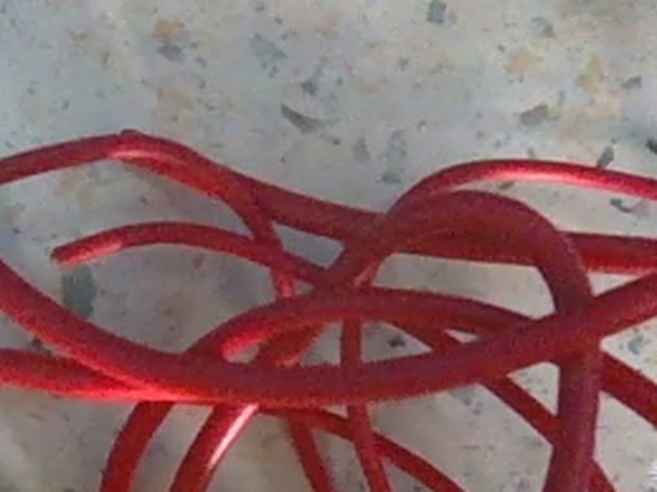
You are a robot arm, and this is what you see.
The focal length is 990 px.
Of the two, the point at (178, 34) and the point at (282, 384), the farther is the point at (178, 34).
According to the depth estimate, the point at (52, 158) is 0.092 meters from the camera.
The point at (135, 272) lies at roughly 0.093 meters from the camera.
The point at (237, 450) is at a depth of 0.093 meters.
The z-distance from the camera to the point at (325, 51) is 0.097 meters.
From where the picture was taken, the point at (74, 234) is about 0.092 meters away.
